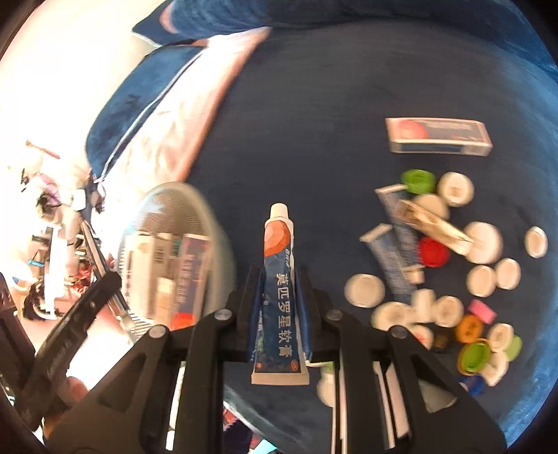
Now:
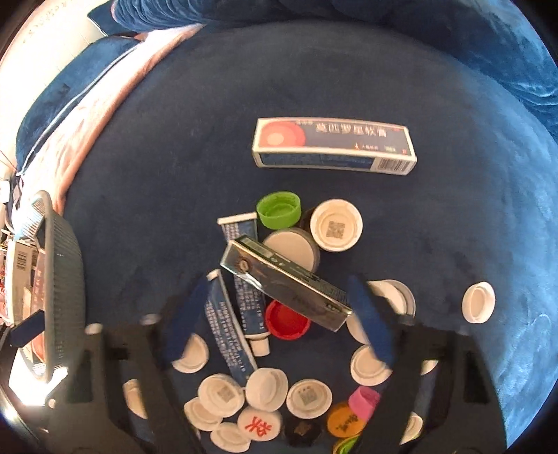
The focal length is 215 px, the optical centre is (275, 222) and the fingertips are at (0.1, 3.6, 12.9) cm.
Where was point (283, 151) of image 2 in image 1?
[415, 142]
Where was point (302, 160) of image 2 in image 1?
[424, 148]
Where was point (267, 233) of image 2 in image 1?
[412, 197]
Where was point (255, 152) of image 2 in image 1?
[396, 143]
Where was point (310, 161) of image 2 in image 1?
[428, 148]
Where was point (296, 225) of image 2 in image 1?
[429, 191]
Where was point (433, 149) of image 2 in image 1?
[497, 135]
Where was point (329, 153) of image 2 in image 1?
[441, 143]
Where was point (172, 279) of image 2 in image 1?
[342, 238]
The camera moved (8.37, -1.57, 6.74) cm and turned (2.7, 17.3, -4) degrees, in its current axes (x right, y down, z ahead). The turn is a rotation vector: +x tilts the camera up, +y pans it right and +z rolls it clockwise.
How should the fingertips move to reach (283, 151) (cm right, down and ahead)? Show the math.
Match in image 1: (415, 142)
Lens distortion: too large to triangulate
Depth by eye: about 15.2 cm
Right of the camera: about 0.6 cm
Down from the camera: about -5.2 cm
Offset = (right, down, depth) - fingertips = (0.6, -5.2, 15.2) - (0.1, 3.6, 12.9) = (0.5, -8.8, 2.3) cm
Between the fingers? no
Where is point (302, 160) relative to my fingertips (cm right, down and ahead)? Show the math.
Match in image 1: (424, 148)
Lens distortion: too large to triangulate
Depth by eye: about 16.0 cm
Right of the camera: about 2.0 cm
Down from the camera: about -4.8 cm
Offset = (right, down, depth) - fingertips = (2.0, -4.8, 16.0) - (0.1, 3.6, 12.9) = (1.9, -8.4, 3.1) cm
Between the fingers? no
